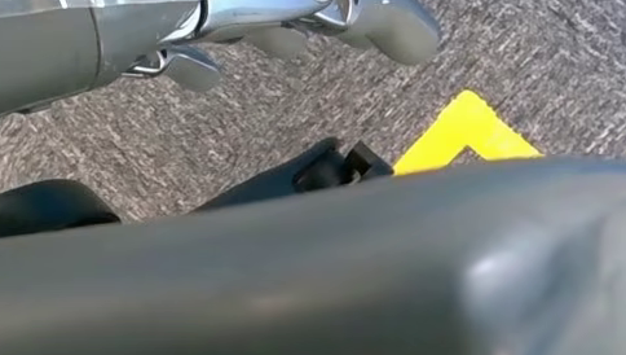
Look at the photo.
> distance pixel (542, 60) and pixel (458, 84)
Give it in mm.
roughly 84 mm
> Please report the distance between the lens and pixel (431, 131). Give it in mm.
Estimated at 597 mm.
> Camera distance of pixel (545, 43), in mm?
Depth: 592 mm.
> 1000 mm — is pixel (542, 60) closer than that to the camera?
Yes.
